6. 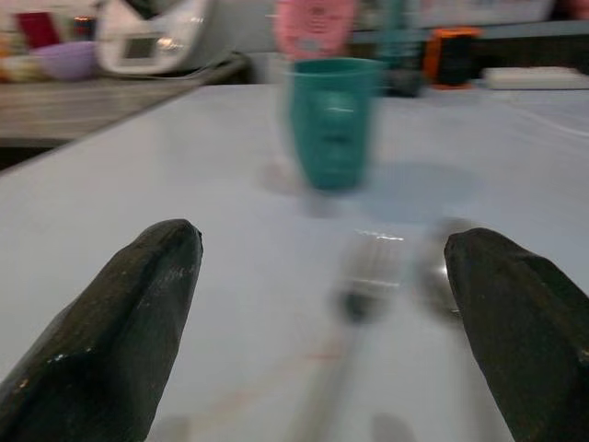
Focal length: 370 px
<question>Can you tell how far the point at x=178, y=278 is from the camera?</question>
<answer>Looks like 0.084 meters.</answer>
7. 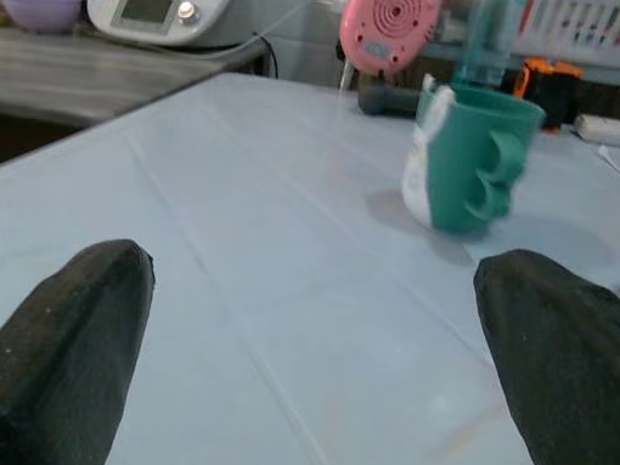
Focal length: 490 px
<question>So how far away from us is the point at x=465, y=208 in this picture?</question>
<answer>I'd estimate 0.323 meters.</answer>
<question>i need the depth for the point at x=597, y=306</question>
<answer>Maybe 0.075 meters.</answer>
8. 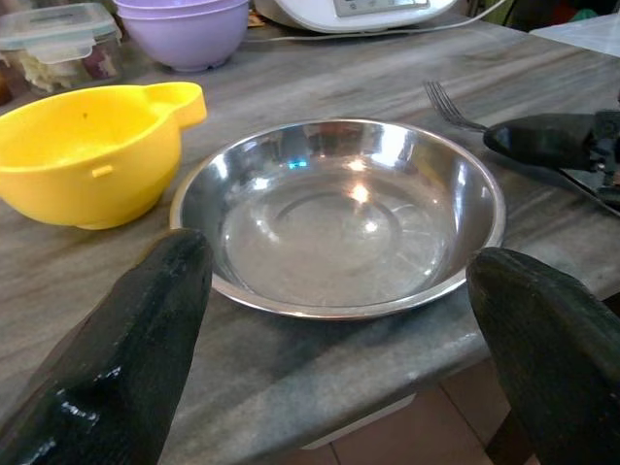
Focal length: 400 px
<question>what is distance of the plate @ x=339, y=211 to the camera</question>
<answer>About 0.228 meters.</answer>
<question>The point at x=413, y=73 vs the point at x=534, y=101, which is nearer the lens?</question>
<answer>It's the point at x=534, y=101.</answer>
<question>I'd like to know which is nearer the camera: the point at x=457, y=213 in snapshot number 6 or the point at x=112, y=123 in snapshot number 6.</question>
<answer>Looks like the point at x=457, y=213 in snapshot number 6.</answer>
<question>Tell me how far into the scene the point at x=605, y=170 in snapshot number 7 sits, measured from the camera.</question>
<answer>0.559 meters from the camera.</answer>
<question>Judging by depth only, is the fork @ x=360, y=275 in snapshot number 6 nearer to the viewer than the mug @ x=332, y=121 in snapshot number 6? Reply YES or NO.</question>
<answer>YES</answer>
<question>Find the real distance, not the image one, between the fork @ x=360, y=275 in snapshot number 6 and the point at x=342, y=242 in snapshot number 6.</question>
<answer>Best guess: 0.035 meters.</answer>
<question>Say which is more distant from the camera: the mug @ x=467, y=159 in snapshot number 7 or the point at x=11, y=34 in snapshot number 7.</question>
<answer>The point at x=11, y=34 in snapshot number 7 is more distant.</answer>
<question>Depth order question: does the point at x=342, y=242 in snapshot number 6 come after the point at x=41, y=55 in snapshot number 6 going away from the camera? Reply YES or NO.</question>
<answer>NO</answer>
